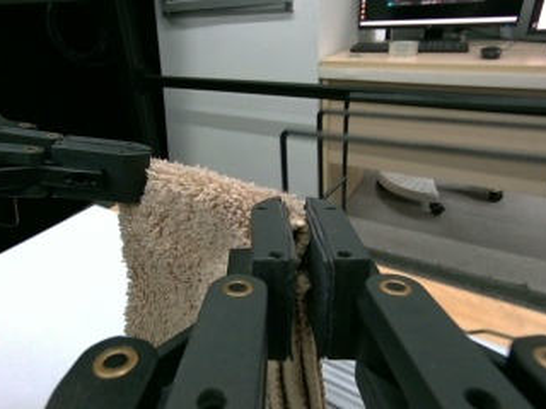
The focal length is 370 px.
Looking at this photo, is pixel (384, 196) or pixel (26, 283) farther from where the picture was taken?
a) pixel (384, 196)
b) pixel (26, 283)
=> a) pixel (384, 196)
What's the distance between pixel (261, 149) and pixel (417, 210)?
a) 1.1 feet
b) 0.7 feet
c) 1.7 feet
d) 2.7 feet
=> d) 2.7 feet
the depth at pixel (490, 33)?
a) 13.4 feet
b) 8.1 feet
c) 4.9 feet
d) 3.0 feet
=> c) 4.9 feet
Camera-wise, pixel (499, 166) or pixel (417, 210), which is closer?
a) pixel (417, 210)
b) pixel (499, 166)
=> b) pixel (499, 166)
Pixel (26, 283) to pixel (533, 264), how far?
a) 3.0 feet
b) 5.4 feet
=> b) 5.4 feet
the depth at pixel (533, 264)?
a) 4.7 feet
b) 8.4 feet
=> a) 4.7 feet
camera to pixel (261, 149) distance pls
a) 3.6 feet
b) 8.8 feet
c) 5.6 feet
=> c) 5.6 feet
